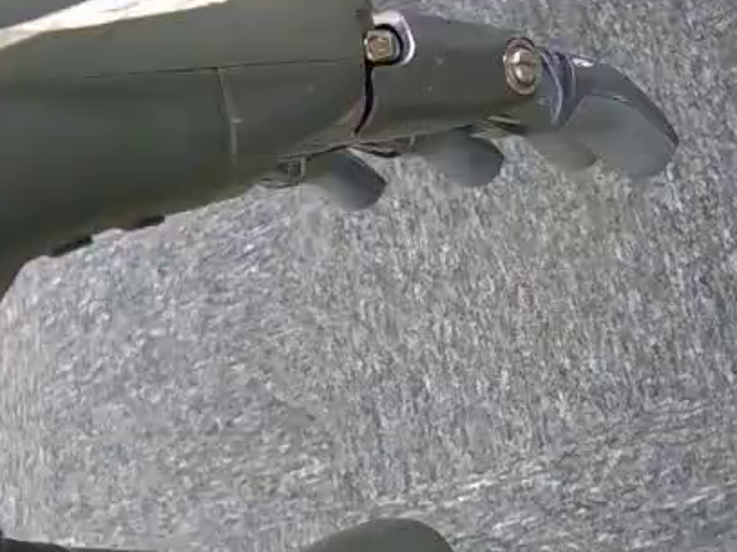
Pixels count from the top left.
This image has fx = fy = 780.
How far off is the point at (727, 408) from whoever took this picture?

45.1 centimeters

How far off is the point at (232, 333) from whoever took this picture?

71.6 centimeters

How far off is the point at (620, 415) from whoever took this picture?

48.9 centimeters

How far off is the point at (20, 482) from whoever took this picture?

84.3 centimeters

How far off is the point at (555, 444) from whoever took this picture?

51.1 centimeters

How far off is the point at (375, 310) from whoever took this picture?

62.8 centimeters

